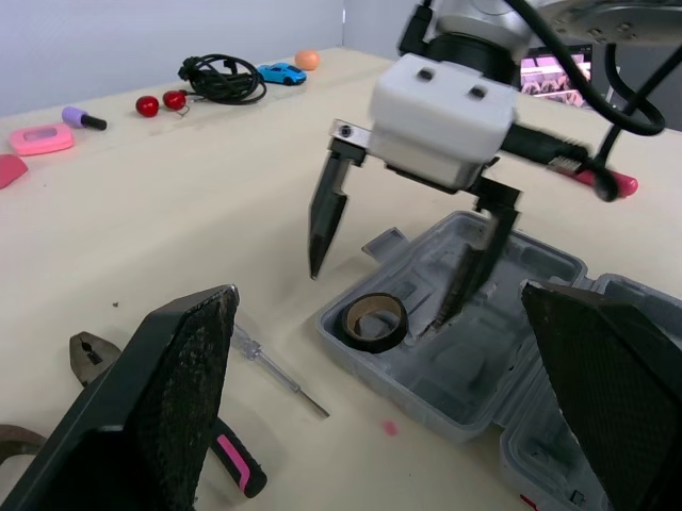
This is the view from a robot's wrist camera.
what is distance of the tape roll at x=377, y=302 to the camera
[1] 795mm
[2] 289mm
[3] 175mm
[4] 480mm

2

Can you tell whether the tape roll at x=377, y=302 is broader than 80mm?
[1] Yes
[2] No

2

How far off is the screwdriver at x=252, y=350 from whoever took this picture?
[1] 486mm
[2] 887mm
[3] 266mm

3

